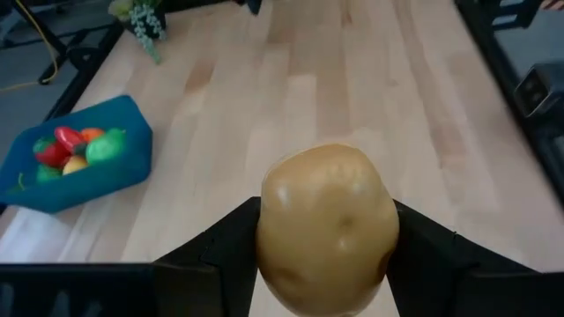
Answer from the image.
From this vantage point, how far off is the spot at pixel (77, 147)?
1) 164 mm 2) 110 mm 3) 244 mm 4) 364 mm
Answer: 4
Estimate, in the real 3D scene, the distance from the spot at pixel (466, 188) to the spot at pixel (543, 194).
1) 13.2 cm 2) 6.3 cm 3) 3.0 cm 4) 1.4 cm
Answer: 2
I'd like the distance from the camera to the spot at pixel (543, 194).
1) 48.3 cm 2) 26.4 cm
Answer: 2
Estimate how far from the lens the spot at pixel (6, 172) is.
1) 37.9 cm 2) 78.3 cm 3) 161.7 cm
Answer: 1
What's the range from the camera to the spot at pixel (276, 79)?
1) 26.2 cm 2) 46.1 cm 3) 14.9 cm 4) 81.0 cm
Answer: 2
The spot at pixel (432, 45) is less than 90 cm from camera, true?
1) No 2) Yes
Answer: 2
